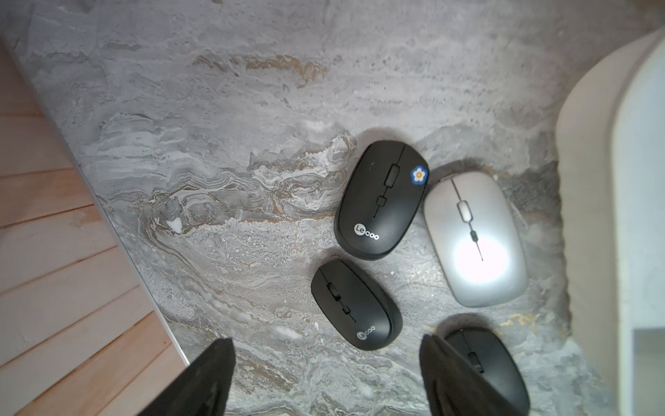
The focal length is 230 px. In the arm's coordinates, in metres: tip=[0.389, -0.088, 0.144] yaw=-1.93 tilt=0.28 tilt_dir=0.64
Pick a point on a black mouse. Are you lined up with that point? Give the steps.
Black mouse: at (386, 184)
Going straight down, the gripper lands at: (356, 236)
Offset right in the image ≈ 0.021 m
Offset up in the image ≈ 0.041 m
Image right, in the arm's axes = (cos(yaw), sin(yaw)) = (cos(-1.93), sin(-1.93)) = (-0.352, -0.936)
Image up, in the arm's axes = (-sin(yaw), cos(yaw)) = (0.936, -0.352)
Move = offset right · image right + offset up · image up = 0.021 · (-0.352, -0.936) + 0.041 · (0.936, -0.352) = (0.031, -0.034) m
New position = tip + move = (0.389, -0.088) + (0.031, -0.034) = (0.420, -0.122) m
Length of the move = √(0.031² + (-0.034)²) = 0.046 m
Lined up (within 0.02 m)? 0.046 ≥ 0.02, so no
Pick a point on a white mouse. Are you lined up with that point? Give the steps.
White mouse: at (472, 230)
Going straight down, the gripper lands at: (356, 236)
Offset right in the image ≈ 0.084 m
Offset up in the image ≈ 0.011 m
Image right, in the arm's axes = (cos(yaw), sin(yaw)) = (cos(-1.93), sin(-1.93)) = (-0.352, -0.936)
Image up, in the arm's axes = (-sin(yaw), cos(yaw)) = (0.936, -0.352)
Move = offset right · image right + offset up · image up = 0.084 · (-0.352, -0.936) + 0.011 · (0.936, -0.352) = (-0.019, -0.082) m
New position = tip + move = (0.389, -0.088) + (-0.019, -0.082) = (0.370, -0.170) m
Length of the move = √((-0.019)² + (-0.082)²) = 0.084 m
Lined up (within 0.02 m)? 0.084 ≥ 0.02, so no
